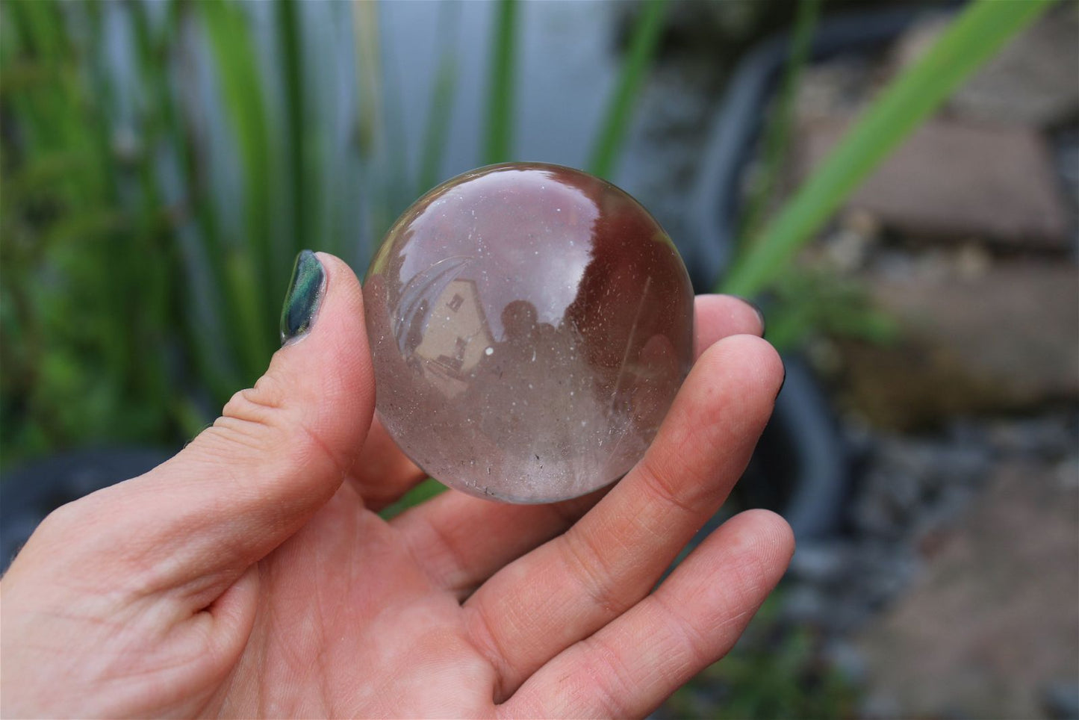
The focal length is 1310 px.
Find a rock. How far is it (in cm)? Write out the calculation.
Pixel: (956, 184)
Edge pixels: (799, 153), (1066, 208)
Size in pixels = √((1066 - 799)² + (208 - 153)²) = 273 px
Actual size ≈ 30.0 cm
Depth = focal length · actual size / size in pixels = 1310 · 30.0 / 273 = 144.0 cm
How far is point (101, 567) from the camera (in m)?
0.601
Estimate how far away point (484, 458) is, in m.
0.627
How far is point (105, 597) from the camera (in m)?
0.599
